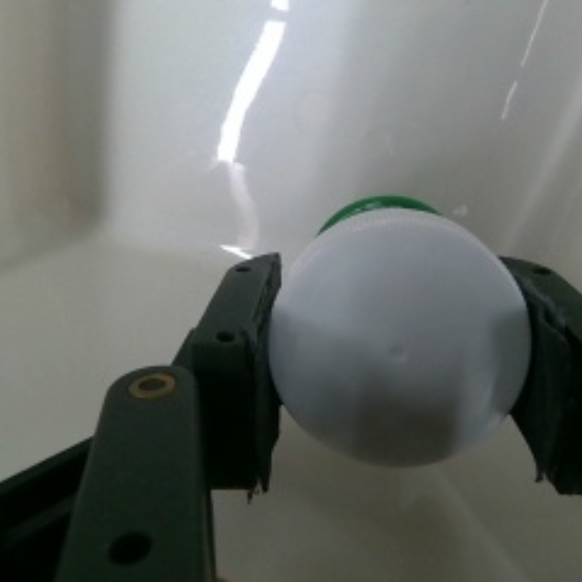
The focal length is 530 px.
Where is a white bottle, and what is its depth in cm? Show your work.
Pixel: (401, 328)
Endpoints: (291, 267), (507, 411)
Size in the image = √((507 - 291)² + (411 - 267)²) = 260 px
Physical size ≈ 4.3 cm
Distance from the camera = focal length × physical size / size in the image = 530 × 4.3 / 260 = 8.8 cm
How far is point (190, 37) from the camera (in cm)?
14.3
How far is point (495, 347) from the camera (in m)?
0.09
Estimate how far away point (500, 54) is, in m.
0.14
